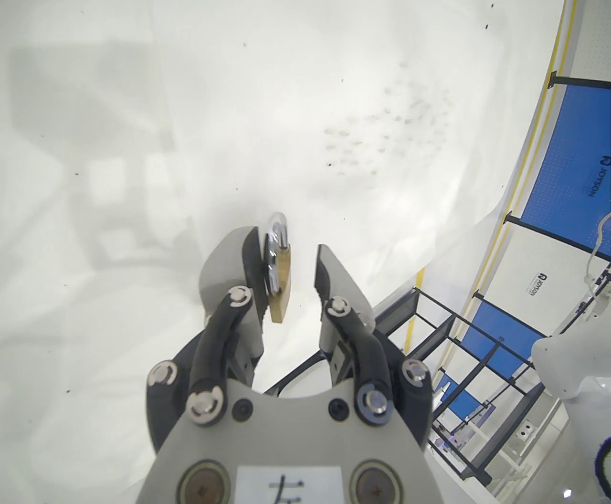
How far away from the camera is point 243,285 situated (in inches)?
3.76

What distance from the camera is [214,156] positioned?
0.393 ft

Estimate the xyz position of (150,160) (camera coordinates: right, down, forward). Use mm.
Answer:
(-70, -44, 106)

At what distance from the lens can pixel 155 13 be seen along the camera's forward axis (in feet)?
0.264

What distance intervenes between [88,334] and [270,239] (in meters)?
0.128

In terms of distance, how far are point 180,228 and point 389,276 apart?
278mm

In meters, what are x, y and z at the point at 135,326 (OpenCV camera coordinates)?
(-0.106, 0.048, 0.145)

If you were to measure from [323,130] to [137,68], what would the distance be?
100 mm

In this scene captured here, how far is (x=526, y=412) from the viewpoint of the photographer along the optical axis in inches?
54.52

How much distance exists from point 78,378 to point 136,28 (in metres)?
0.199

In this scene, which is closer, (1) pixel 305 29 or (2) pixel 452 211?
(1) pixel 305 29

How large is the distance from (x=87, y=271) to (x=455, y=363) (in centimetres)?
767.6

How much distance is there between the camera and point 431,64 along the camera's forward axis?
16.4 centimetres

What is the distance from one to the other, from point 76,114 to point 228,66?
0.067 m

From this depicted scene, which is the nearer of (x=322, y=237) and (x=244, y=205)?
(x=244, y=205)

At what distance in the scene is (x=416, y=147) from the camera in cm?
20.2

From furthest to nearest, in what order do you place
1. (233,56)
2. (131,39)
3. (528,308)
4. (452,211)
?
(528,308), (452,211), (233,56), (131,39)

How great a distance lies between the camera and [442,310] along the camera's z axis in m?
3.159

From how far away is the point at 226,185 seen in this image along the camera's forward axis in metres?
0.131

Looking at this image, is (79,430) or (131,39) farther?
(79,430)

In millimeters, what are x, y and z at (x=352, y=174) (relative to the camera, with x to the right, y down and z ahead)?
(43, -61, 176)

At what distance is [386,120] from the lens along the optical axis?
16.7 centimetres

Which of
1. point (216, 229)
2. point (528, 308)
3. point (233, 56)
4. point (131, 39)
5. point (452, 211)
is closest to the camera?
point (131, 39)
